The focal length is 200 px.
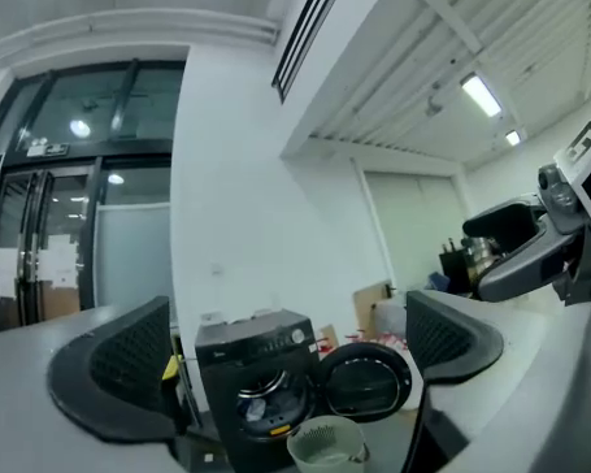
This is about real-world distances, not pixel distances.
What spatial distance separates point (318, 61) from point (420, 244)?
3030 millimetres

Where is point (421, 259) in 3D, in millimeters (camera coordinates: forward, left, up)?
(2922, -2021, -420)

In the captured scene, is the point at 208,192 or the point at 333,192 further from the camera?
the point at 333,192

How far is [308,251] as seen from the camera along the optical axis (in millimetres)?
2033

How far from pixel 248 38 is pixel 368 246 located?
12.669 feet

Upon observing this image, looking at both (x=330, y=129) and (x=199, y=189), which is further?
(x=330, y=129)

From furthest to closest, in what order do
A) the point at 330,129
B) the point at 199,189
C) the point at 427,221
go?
the point at 427,221 > the point at 330,129 > the point at 199,189

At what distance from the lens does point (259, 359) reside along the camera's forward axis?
0.88 metres

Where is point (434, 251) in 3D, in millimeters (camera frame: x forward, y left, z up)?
(3121, -2441, -335)

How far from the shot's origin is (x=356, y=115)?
194.4cm

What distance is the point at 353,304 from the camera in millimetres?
2098

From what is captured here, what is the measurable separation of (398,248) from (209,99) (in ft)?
10.77

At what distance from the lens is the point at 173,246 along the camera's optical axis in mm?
1534

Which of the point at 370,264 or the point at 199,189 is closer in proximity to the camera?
the point at 199,189

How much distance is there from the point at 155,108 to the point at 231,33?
185.5cm

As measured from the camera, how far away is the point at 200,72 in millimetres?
1938

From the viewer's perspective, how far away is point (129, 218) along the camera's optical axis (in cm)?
167.6

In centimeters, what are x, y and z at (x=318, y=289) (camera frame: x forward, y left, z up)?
(198.9, -23.5, -53.3)

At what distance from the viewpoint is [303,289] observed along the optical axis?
6.309 ft

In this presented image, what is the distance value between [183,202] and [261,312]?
1.18m

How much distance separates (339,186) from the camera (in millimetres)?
2405

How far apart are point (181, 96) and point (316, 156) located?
6.138ft

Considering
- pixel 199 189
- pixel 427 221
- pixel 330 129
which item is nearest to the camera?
pixel 199 189
